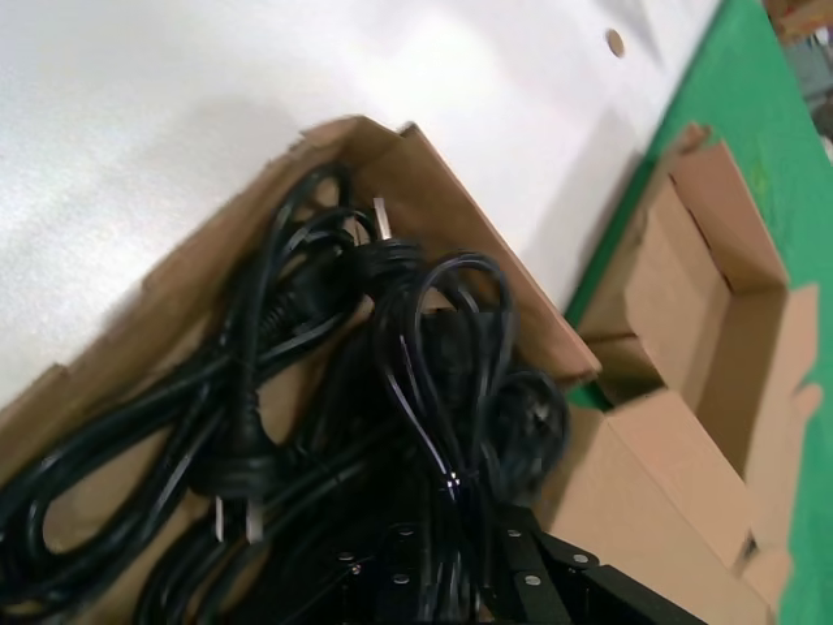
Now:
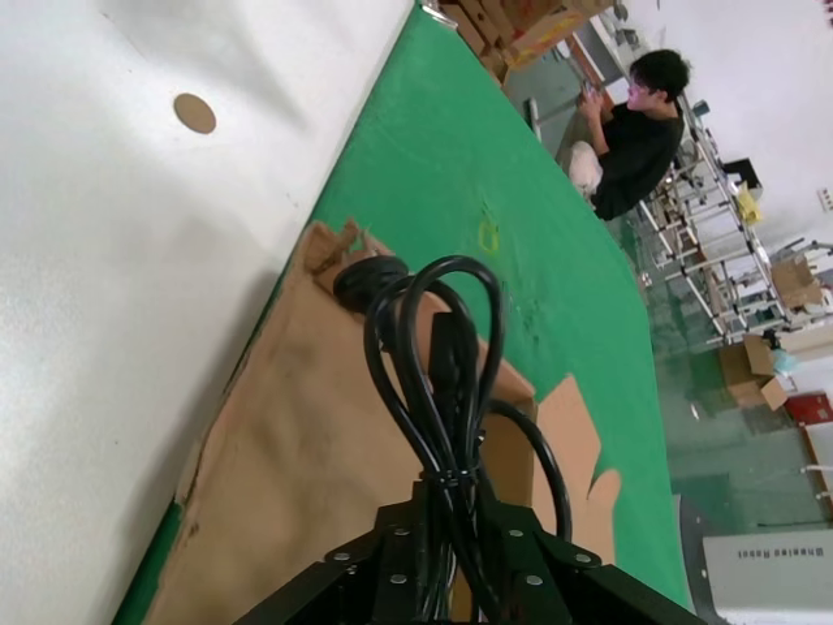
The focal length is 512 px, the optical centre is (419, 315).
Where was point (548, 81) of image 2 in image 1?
[794, 70]
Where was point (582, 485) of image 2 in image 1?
[788, 384]
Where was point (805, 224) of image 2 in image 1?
out of view
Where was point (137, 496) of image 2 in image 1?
[584, 241]
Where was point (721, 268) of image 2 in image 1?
out of view
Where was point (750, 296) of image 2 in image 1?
out of view
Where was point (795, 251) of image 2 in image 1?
out of view
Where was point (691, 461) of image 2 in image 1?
out of view
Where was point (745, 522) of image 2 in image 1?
out of view
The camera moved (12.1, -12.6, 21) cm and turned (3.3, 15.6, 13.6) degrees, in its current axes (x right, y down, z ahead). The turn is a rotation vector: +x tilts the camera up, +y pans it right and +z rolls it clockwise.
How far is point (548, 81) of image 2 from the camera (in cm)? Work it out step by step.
Same point in image 1: (794, 70)
Lens distortion: small
Without the rotation = (794, 70) rotated by (-3.3, -15.6, -13.6) degrees = (555, 79)
Parallax in x = 555 - 548 = 7 px, too small to triangulate
Depth ≈ 396.8 cm
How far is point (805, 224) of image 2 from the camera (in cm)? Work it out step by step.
Same point in image 1: out of view, so can't triangulate
Depth ≈ 472.4 cm
